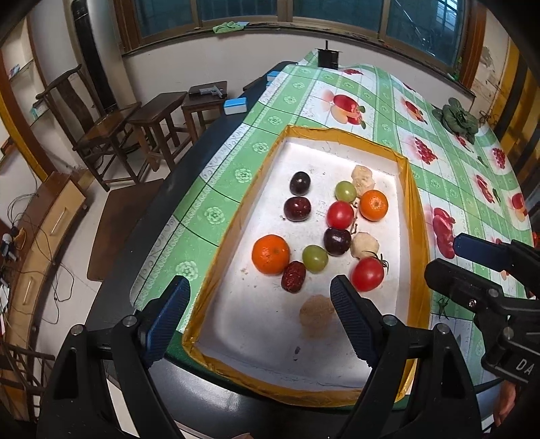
<question>The yellow-rimmed white tray at 413,216 closer than 5 inches to the lens? Reply YES or NO.</question>
<answer>NO</answer>
<question>Out of the point at 99,147 and the point at 218,196, which one is the farther away?</question>
<answer>point at 99,147</answer>
<question>Say the depth of the point at 257,73. Measure in inches. Roughly is fine. Number only.</question>
<answer>46</answer>
<question>From the camera's point of view, is the point at 177,54 or the point at 189,184 farther away?</question>
<answer>point at 177,54</answer>
<question>Measure the straight-line distance from the point at 99,147 to the yellow-rimmed white tray at 413,216. Measure in inches. Roughly is fine. Number only.</question>
<answer>59</answer>
